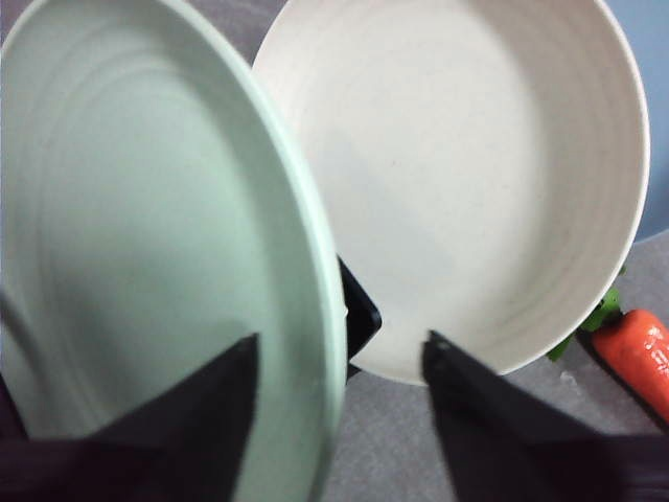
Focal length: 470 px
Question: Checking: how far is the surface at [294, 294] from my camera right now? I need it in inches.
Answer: Approximately 5.1 inches.

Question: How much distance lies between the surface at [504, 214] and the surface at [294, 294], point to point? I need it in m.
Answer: Approximately 0.117 metres.

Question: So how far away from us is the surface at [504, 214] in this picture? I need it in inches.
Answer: Approximately 8.1 inches.

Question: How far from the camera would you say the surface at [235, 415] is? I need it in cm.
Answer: Approximately 11.0 centimetres.

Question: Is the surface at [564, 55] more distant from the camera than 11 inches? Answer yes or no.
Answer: No.

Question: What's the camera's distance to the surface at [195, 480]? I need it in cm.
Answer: Approximately 9.0 centimetres.

